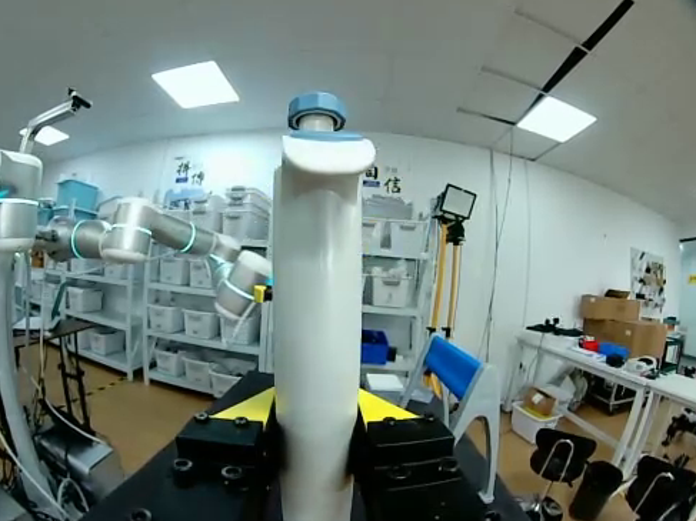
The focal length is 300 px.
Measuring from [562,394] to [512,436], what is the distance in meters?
0.739

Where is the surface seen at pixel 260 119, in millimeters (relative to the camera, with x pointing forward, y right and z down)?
(2660, -823, -1413)

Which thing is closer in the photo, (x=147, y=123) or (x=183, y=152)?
(x=147, y=123)

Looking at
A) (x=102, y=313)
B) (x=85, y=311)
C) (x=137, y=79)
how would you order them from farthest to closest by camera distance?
1. (x=102, y=313)
2. (x=85, y=311)
3. (x=137, y=79)

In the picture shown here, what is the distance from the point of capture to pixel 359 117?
2600mm

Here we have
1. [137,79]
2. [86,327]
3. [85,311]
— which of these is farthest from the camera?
[85,311]

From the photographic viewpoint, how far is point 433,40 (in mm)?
1475

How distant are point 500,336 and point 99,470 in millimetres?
3259

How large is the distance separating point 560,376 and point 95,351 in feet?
16.775

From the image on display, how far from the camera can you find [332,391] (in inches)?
2.87

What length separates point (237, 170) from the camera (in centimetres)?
281.7

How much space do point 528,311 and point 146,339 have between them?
3736 mm

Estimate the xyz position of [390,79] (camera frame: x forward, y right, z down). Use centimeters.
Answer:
(197.2, 35.2, -137.2)

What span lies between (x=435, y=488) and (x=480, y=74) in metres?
2.375

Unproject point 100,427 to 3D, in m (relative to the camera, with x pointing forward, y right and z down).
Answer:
(1.249, -1.613, 1.087)

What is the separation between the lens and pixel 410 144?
2839mm

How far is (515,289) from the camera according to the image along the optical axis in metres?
2.746

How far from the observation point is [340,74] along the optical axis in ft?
6.450

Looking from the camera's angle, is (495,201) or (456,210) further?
(495,201)

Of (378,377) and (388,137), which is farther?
(388,137)

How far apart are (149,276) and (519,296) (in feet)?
11.731

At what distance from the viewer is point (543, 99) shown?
5.732ft

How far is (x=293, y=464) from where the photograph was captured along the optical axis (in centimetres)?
7.4
